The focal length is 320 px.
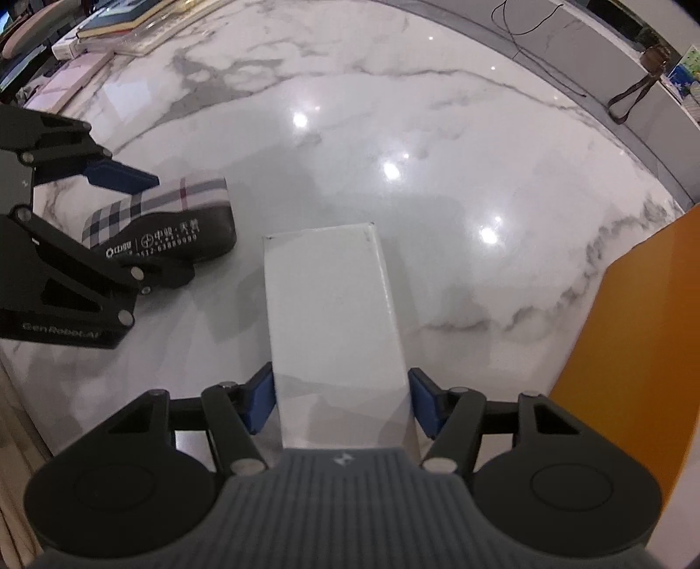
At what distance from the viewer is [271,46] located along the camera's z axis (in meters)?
0.255

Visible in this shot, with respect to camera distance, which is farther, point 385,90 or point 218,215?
point 385,90

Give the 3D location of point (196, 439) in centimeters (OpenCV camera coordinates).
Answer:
(-7.7, 7.6, 14.8)

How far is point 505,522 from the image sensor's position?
0.128 feet

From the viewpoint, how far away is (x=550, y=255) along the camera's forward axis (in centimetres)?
19.6

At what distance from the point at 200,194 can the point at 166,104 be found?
0.498 ft

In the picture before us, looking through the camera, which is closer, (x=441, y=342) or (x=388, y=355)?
(x=388, y=355)

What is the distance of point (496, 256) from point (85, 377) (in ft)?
0.908

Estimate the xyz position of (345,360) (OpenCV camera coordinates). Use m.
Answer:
(0.001, 0.025, 0.125)

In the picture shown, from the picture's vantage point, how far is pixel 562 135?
0.780 ft

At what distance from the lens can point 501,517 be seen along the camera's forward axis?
40mm

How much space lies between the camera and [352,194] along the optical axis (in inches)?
7.92

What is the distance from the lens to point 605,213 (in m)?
0.213

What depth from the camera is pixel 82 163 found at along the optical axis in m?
0.126

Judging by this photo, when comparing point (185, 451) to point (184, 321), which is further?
point (184, 321)

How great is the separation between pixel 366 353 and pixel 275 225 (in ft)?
0.346

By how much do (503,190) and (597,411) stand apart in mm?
162

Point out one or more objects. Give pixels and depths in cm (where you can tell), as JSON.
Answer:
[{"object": "orange bin", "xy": [647, 350]}, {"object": "white box", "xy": [332, 324], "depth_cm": 13.0}]
